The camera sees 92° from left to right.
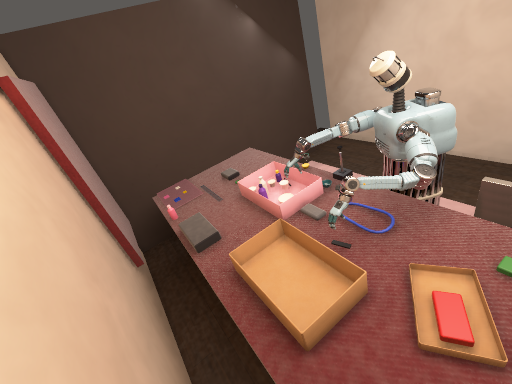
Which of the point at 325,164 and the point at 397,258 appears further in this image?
the point at 325,164

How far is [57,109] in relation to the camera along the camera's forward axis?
217.2 centimetres

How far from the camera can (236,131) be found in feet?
10.443

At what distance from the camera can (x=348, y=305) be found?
0.983m

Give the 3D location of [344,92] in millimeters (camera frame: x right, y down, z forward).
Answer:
(1334, -1500, 3735)

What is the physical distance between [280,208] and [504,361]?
1075mm

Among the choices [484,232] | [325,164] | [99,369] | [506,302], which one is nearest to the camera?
[99,369]

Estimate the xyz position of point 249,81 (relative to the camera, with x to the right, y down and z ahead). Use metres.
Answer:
(-0.081, -1.370, 3.072)

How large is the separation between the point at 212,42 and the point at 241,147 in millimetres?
1228

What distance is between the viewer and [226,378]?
1602 mm

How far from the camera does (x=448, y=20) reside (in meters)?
2.391

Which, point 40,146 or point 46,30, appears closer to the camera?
point 40,146

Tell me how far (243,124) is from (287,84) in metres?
0.859

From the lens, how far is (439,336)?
838 millimetres

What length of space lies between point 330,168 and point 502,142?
1745 millimetres

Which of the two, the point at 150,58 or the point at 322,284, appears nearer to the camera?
the point at 322,284

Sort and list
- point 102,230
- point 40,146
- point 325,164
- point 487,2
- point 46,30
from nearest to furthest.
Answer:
point 40,146 → point 102,230 → point 46,30 → point 487,2 → point 325,164

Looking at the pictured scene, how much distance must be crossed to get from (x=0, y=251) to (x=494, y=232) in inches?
70.38

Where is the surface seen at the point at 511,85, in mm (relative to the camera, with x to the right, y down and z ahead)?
(2331, -971, 2261)

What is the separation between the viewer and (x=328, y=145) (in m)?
4.092

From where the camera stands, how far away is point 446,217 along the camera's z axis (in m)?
1.268

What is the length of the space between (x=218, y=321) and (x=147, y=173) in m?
1.717

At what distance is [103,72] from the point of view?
226.8 centimetres
